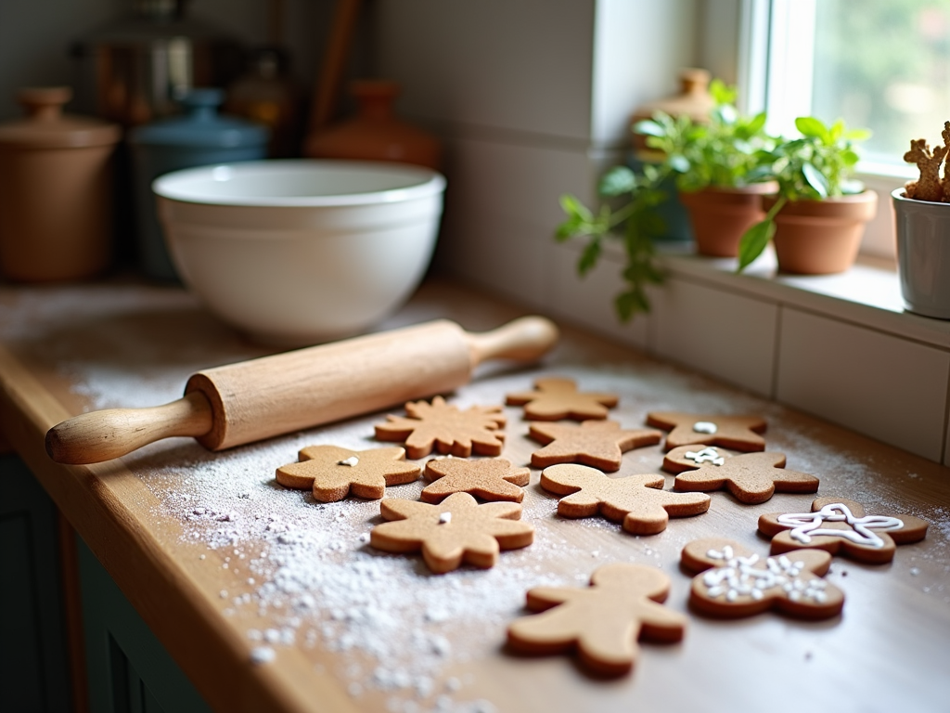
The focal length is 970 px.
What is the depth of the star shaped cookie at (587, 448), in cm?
86.5
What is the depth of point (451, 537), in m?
0.684
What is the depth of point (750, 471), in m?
0.788
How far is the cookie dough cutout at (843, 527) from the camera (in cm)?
69.3
